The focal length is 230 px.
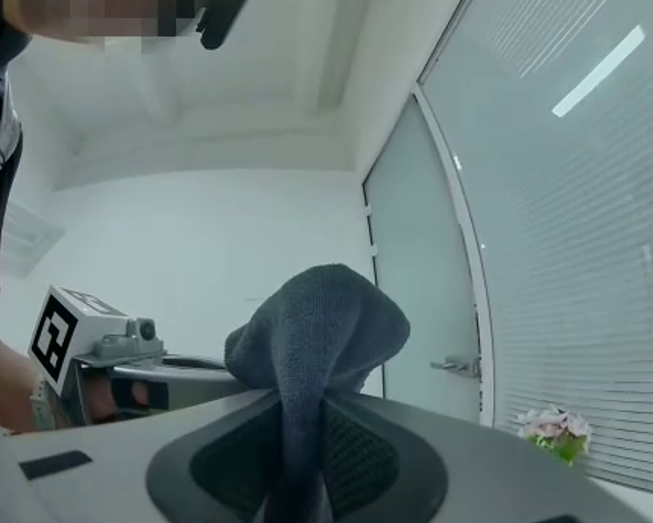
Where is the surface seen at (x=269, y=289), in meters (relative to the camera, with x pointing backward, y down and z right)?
(-1.583, 0.200, -0.403)

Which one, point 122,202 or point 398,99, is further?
point 122,202

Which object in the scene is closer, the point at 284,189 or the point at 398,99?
the point at 398,99

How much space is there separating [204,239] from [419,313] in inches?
61.14

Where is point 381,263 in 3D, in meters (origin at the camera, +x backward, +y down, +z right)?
(-1.606, 0.015, 0.391)

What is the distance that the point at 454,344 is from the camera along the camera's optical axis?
881mm

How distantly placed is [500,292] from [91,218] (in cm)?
285.3

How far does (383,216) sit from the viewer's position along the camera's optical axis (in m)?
1.575

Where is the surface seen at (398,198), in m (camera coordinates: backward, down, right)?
(-1.354, -0.381, 0.439)

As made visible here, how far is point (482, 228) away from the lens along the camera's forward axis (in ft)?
2.534

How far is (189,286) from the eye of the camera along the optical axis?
148.4 cm

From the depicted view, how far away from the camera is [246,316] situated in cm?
150.5

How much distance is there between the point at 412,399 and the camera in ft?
3.784

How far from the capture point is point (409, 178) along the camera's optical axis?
1.222 meters

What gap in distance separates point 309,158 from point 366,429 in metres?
2.188

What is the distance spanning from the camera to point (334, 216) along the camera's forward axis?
5.956 feet

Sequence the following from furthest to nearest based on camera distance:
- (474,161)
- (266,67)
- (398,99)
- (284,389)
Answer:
1. (266,67)
2. (398,99)
3. (474,161)
4. (284,389)

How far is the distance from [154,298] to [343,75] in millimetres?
2680

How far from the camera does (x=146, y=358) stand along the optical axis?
154 mm

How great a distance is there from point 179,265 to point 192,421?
1790 mm

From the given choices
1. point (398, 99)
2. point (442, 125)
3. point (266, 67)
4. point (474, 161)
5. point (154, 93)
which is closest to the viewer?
point (474, 161)

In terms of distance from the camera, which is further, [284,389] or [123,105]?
[123,105]

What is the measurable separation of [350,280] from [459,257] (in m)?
0.931
